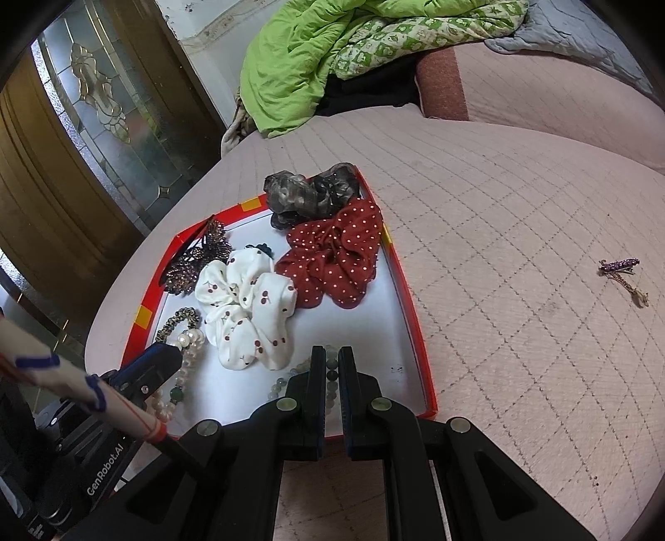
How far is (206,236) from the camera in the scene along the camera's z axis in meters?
0.239

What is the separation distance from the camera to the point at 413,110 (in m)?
0.448

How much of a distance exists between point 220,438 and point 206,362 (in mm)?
141

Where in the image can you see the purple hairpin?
[620, 265]

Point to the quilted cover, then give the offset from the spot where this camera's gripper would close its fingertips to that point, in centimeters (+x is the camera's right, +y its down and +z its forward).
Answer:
[519, 208], offset (18.9, -11.4, 6.4)

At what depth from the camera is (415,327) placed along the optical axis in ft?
0.431

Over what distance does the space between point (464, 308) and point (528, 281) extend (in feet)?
0.200

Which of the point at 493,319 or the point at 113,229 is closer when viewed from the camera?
the point at 493,319

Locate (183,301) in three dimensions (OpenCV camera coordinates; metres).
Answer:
(-0.158, 0.015, 0.248)

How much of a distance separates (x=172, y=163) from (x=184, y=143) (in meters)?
0.099

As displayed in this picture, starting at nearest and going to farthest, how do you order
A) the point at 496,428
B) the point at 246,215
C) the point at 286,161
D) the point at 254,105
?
the point at 496,428 → the point at 246,215 → the point at 286,161 → the point at 254,105

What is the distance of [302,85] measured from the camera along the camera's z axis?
18.16 inches

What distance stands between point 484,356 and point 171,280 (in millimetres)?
278

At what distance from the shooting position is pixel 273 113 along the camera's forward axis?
19.37 inches

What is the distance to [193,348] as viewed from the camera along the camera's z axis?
0.184 metres

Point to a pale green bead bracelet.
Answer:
(332, 363)

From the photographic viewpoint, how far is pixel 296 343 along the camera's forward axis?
173 millimetres

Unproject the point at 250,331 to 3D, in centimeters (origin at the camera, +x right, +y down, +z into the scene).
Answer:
(-4.7, 2.7, 14.9)

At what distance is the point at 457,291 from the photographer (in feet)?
0.552

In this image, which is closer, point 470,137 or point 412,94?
point 470,137
